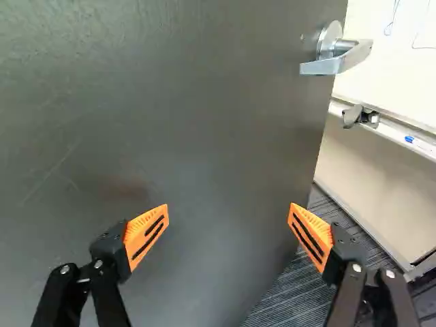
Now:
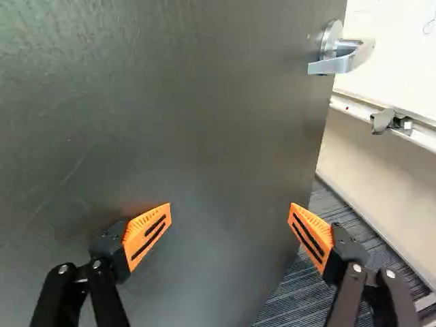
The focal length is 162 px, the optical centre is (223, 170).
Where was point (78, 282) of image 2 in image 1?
on the gripper
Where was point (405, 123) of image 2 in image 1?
[372, 117]
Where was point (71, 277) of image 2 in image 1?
on the gripper
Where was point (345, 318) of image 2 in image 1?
on the gripper
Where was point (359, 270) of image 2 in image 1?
on the gripper
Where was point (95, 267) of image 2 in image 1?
on the gripper
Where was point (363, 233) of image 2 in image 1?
[343, 222]
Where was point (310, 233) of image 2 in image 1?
on the gripper
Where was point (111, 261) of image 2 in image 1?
on the gripper
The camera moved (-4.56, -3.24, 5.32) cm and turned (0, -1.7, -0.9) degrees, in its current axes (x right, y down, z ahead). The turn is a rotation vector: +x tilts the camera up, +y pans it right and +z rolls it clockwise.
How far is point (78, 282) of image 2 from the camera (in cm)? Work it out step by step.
Same point in image 1: it moves with the camera, so can't triangulate
Depth: about 9.8 cm
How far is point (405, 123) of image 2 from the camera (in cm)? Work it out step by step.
Same point in image 1: (372, 117)
Lens distortion: too large to triangulate
Depth: about 61.1 cm
